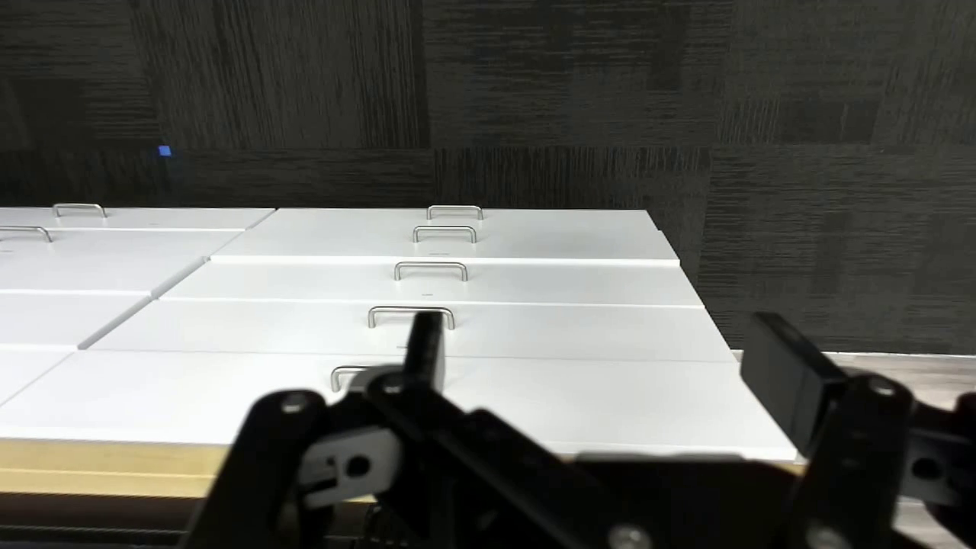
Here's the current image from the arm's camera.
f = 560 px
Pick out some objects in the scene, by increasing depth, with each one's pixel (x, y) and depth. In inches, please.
1. white drawer cabinet: [569, 407]; 22.1 in
2. white drawer cabinet: [189, 398]; 23.0 in
3. white drawer cabinet: [18, 368]; 25.6 in
4. white drawer cabinet: [481, 330]; 28.0 in
5. white drawer cabinet: [28, 322]; 29.8 in
6. white drawer cabinet: [388, 282]; 33.5 in
7. white drawer cabinet: [142, 263]; 37.4 in
8. white drawer cabinet: [287, 235]; 41.9 in
9. white drawer cabinet: [87, 216]; 47.7 in

